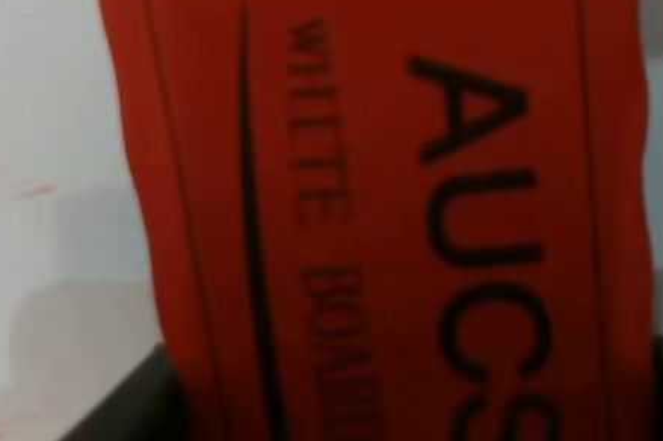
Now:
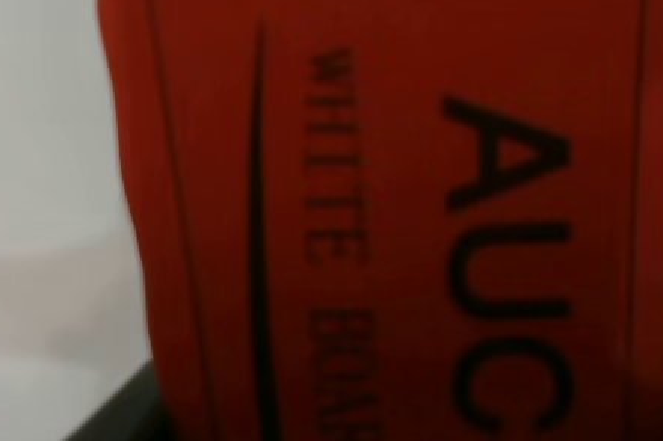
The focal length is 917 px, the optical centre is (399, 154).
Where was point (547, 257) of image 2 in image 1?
moved
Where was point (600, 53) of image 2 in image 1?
moved
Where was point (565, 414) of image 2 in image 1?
moved
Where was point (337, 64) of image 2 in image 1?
moved
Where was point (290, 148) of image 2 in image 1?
moved
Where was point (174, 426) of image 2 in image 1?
on the gripper
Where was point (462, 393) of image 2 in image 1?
moved
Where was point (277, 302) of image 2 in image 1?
moved
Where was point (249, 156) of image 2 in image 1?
moved
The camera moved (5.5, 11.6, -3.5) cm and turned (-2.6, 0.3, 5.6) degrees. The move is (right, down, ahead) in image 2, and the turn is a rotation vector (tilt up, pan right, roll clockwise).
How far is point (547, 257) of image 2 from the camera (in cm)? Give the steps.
In image 1: it moved, so can't triangulate
Depth ≈ 9.3 cm
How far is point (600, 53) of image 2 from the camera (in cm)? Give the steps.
In image 1: it moved, so can't triangulate
Depth ≈ 8.7 cm
